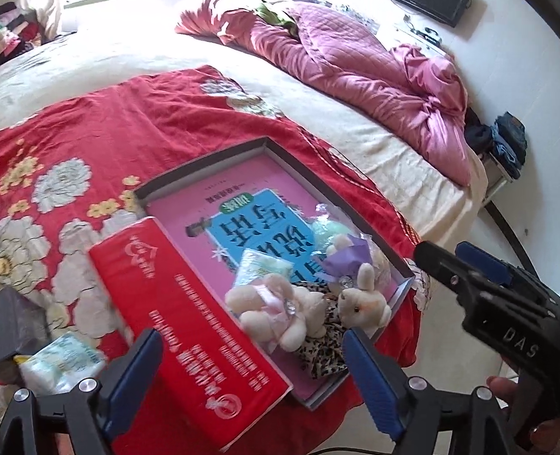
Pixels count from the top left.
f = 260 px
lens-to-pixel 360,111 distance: 663 mm.
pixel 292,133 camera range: 447 mm.
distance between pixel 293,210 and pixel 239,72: 522 mm.
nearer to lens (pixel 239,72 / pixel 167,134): Pixel 167,134.
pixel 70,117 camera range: 364 mm.
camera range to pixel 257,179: 370 mm.
